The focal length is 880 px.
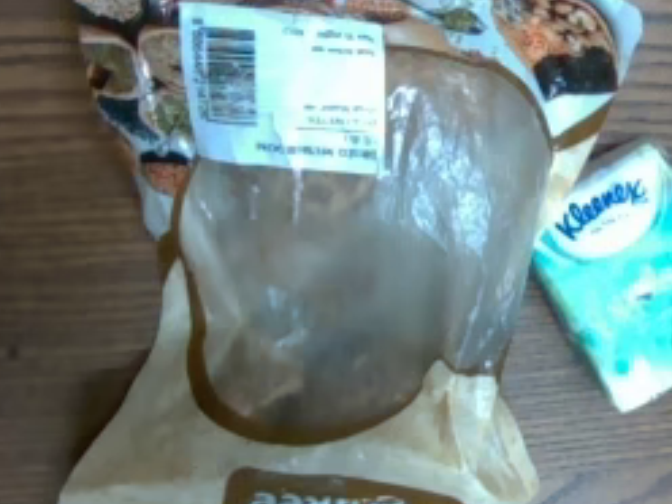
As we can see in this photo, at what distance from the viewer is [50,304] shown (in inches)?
11.42

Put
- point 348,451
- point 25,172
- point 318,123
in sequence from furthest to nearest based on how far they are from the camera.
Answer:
point 25,172, point 348,451, point 318,123

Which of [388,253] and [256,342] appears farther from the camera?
[256,342]

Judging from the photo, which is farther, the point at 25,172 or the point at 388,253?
the point at 25,172

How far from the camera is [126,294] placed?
0.290 meters

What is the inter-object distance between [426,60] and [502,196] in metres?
0.043

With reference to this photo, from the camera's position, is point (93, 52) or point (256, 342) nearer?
point (93, 52)

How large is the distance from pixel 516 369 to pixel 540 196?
0.238 ft

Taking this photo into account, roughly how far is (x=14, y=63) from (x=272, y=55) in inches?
3.60

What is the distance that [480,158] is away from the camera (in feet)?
0.784

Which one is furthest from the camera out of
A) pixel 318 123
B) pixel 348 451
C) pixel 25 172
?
pixel 25 172

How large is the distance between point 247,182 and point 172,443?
0.258 ft

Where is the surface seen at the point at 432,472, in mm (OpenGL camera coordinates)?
(28, -63, -250)

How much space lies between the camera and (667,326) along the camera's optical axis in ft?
0.867

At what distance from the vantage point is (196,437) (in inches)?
10.27

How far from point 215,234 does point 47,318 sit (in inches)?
2.67

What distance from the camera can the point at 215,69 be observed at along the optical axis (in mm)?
225

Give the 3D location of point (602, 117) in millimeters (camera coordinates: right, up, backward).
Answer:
(80, 40, -256)

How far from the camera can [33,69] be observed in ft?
0.908

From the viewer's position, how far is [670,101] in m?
0.280

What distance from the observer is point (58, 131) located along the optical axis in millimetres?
280

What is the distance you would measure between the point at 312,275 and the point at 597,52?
103mm

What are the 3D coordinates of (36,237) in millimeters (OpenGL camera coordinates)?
(-86, 4, -286)
